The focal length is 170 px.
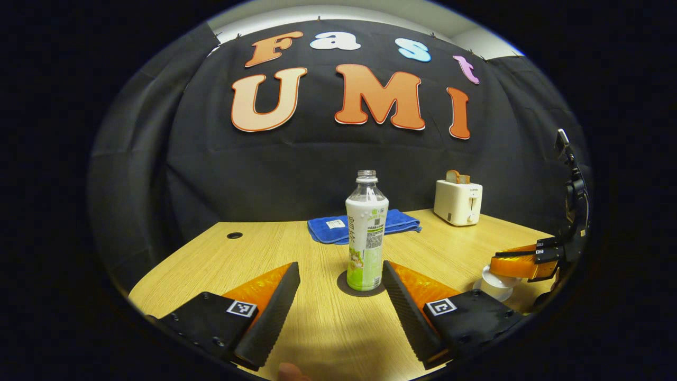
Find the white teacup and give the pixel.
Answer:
[497,286]

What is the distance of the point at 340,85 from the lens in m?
0.484

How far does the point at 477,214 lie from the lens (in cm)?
44.5

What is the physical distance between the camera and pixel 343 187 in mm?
602

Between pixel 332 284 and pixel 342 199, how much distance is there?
0.390 meters

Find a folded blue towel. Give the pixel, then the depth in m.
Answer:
[338,230], 0.491 m

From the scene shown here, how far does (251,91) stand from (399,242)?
76.4cm

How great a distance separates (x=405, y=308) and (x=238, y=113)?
0.706 metres

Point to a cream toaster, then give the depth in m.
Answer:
[458,202], 0.462 m

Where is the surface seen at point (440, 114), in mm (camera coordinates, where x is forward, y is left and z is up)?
(544, -433, 381)

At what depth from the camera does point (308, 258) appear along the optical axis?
1.197 ft

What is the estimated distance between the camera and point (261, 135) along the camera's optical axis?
50.9 cm

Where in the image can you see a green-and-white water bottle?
(366, 238)

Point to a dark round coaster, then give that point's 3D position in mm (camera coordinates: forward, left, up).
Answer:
[342, 284], at (263, -9, -185)

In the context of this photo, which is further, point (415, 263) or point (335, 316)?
point (415, 263)

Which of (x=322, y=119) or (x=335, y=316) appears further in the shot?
(x=322, y=119)

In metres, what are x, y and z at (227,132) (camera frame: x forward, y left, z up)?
(0.489, 0.405, 0.255)

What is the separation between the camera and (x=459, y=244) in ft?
1.161

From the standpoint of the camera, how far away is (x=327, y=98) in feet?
1.626

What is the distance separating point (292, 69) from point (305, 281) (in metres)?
0.742

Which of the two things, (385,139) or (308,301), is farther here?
(385,139)

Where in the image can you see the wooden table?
(264, 248)

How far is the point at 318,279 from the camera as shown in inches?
11.09
